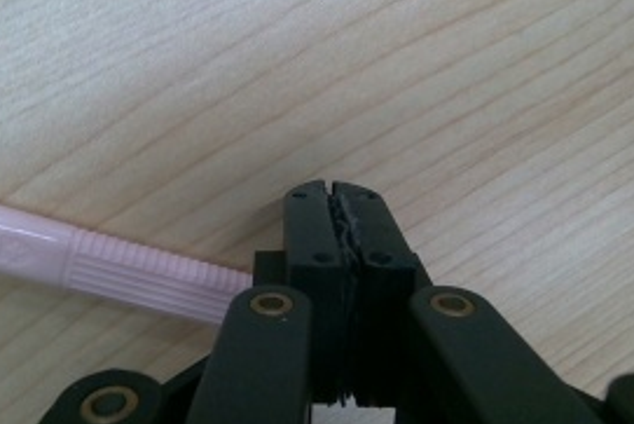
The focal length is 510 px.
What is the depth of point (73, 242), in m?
0.100
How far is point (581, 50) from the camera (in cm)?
11.6
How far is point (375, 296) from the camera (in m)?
0.077
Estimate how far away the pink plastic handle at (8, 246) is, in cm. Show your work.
True size: about 1.2 cm
Edge pixels: (2, 270), (18, 212)
Size in pixels = sqrt((18 - 2)^2 + (270 - 212)^2) = 60 px
Depth = focal length * true size / size in pixels = 510 * 1.2 / 60 = 10.2 cm
